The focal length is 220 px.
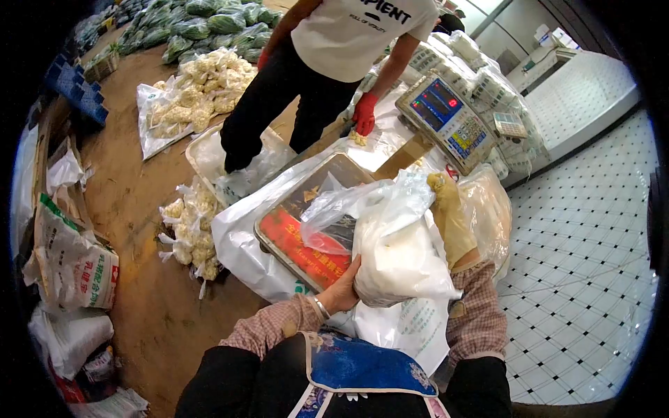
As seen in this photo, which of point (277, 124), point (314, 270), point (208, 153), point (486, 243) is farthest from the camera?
point (277, 124)

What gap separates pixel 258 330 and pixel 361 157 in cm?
60.4

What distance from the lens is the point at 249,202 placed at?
51.1cm

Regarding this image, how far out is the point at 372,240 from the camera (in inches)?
13.50

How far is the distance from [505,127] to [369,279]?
36.01 inches

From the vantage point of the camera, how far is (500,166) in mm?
1086

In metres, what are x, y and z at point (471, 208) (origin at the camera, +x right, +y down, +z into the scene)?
(0.462, -0.047, 0.640)

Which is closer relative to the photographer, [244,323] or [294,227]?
[244,323]

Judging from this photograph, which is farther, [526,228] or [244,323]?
[526,228]

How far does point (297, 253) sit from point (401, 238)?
0.225 m

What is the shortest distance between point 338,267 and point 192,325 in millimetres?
1150

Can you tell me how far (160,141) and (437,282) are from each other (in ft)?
5.543

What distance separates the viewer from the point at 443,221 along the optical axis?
335 millimetres

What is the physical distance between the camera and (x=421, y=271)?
279mm

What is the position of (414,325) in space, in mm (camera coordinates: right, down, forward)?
(242, 325, 588)

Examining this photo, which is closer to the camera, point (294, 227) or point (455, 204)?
point (455, 204)

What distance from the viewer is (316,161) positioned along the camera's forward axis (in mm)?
621

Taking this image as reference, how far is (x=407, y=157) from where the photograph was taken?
1.870 ft

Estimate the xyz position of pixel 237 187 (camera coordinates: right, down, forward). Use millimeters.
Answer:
(-466, -158, 914)

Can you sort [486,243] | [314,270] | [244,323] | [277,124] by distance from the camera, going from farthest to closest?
[277,124], [486,243], [314,270], [244,323]

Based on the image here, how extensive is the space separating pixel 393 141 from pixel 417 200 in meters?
0.568

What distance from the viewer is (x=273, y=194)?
54.7 centimetres

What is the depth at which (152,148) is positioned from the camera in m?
1.013
